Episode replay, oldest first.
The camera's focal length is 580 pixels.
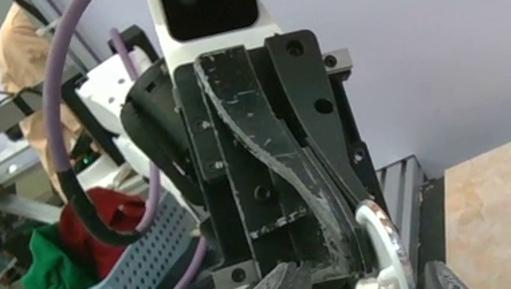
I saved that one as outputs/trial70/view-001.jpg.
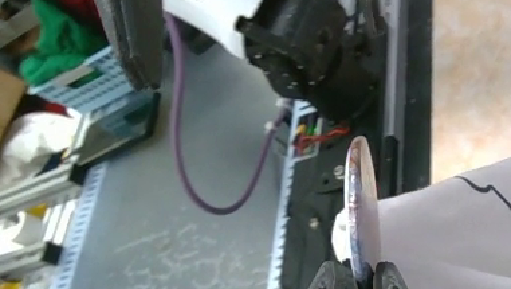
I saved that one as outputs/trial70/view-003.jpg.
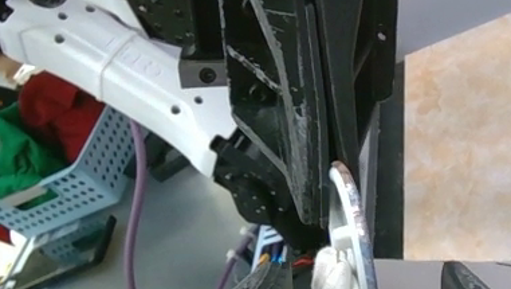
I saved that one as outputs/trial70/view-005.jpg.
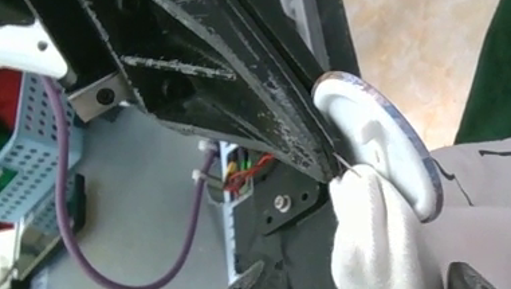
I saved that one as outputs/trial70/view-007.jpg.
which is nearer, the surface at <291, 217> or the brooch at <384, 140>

Going with the brooch at <384, 140>.

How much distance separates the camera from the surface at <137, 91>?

19.9 cm, roughly.

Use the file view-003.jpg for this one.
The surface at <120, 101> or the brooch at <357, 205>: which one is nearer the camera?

The brooch at <357, 205> is the nearer one.

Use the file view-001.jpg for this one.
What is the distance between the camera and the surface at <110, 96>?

Depth: 50.9 cm.

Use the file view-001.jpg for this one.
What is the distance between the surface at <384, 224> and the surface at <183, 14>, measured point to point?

About 14.9 cm, straight-line.

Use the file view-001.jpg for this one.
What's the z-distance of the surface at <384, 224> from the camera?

Somewhere near 15.8 cm.

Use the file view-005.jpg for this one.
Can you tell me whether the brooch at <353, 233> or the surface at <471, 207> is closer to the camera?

the brooch at <353, 233>

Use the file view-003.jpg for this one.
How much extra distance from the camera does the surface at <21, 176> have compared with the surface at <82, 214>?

I'd say 63.9 cm.

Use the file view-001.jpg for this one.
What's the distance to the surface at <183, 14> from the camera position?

The camera is 26.8 cm from the surface at <183, 14>.

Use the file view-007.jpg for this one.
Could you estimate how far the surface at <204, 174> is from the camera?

55.7 cm, roughly.

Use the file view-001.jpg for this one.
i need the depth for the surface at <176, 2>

The depth is 26.4 cm.

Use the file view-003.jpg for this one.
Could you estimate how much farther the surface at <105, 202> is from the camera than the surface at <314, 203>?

27.4 cm more distance.

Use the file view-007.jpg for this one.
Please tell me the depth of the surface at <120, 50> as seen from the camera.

About 19.0 cm.

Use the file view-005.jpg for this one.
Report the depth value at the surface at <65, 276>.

I'd say 80.7 cm.

